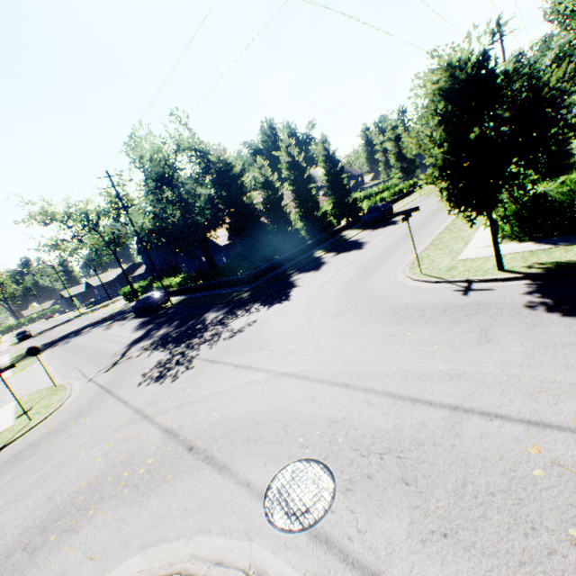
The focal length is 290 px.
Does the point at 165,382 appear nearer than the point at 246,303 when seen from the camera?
Yes

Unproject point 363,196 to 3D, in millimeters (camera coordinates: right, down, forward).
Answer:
(12786, -15542, 49000)

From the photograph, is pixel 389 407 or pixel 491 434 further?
pixel 389 407

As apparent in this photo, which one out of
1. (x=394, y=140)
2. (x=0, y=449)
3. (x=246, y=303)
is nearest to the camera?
(x=0, y=449)

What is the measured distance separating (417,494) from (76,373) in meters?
17.9

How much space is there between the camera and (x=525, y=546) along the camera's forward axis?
289 cm

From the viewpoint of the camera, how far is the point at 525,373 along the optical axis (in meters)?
4.91

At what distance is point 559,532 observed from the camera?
2.90m

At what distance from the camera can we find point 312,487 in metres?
4.34

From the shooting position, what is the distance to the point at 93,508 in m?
5.58

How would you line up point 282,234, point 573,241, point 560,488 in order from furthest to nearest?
point 282,234 > point 573,241 > point 560,488

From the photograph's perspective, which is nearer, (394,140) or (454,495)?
(454,495)

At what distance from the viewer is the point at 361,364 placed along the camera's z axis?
22.5ft

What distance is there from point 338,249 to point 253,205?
8024mm

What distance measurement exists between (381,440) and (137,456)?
553cm

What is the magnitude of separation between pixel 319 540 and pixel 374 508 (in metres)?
0.81

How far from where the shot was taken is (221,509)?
4.52m

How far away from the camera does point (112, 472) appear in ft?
21.0

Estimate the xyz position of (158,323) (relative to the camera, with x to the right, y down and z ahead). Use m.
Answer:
(-9.29, 2.56, 20.72)

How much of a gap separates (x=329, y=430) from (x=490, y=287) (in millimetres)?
6367

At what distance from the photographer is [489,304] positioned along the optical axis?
7375 mm

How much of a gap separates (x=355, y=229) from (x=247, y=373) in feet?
78.3

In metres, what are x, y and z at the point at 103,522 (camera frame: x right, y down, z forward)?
(-3.31, 4.19, 5.15)
